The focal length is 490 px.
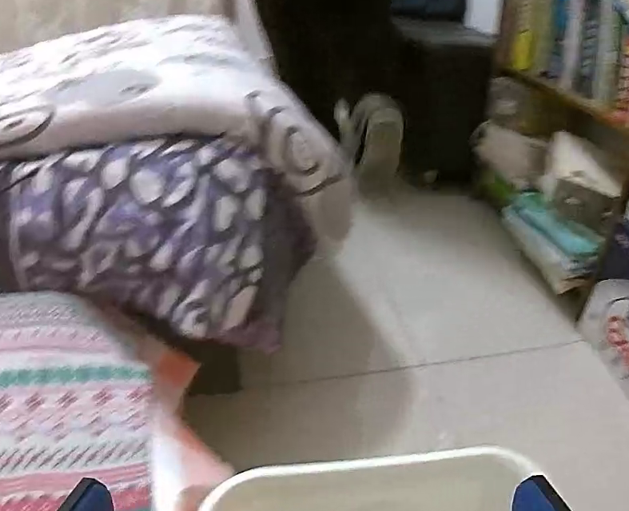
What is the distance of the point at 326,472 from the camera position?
0.917 feet

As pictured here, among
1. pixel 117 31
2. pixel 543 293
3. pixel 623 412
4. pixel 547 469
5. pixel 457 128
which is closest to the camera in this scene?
pixel 547 469

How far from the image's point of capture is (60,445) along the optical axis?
289 mm

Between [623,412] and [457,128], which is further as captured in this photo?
[457,128]

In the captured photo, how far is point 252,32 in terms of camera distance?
2295mm

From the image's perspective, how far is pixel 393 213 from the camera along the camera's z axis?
1.136 meters

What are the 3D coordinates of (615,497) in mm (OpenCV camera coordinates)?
(413, 307, 515)

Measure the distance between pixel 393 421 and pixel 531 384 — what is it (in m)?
0.240

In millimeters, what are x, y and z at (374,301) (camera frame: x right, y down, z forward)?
(105, 79, 863)

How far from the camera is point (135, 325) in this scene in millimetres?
519

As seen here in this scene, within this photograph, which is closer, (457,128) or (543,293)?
(543,293)

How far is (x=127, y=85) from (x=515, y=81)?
2.658ft

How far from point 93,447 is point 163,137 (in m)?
0.340

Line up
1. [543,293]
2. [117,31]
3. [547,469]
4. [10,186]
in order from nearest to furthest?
[10,186] → [547,469] → [543,293] → [117,31]

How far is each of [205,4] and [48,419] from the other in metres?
2.284

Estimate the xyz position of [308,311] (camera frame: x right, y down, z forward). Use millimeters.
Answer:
(-10, 95, 837)

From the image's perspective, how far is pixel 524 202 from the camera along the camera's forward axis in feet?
2.975

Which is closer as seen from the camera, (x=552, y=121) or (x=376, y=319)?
(x=376, y=319)

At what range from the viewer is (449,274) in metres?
0.939

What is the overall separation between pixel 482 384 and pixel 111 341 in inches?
21.11

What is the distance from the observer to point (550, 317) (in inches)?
32.72

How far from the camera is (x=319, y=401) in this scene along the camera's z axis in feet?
2.196

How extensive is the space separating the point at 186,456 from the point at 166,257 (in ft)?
0.714
